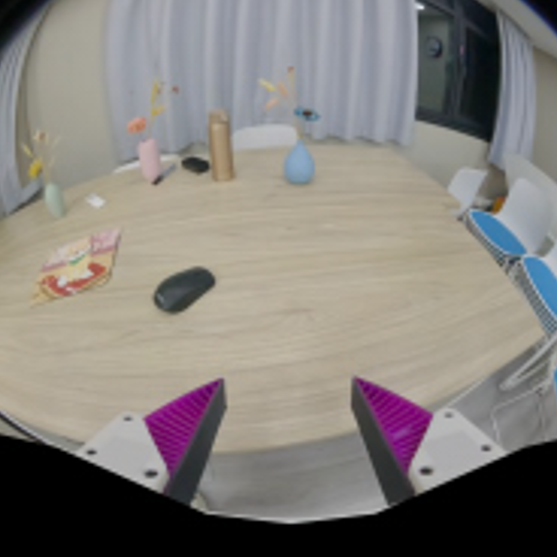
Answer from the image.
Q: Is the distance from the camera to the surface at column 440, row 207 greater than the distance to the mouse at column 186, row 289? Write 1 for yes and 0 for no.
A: 1
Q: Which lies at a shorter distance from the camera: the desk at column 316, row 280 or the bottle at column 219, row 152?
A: desk
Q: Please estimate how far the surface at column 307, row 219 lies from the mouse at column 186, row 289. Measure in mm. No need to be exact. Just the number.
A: 319
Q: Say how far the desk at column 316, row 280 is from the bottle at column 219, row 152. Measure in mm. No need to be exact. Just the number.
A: 475
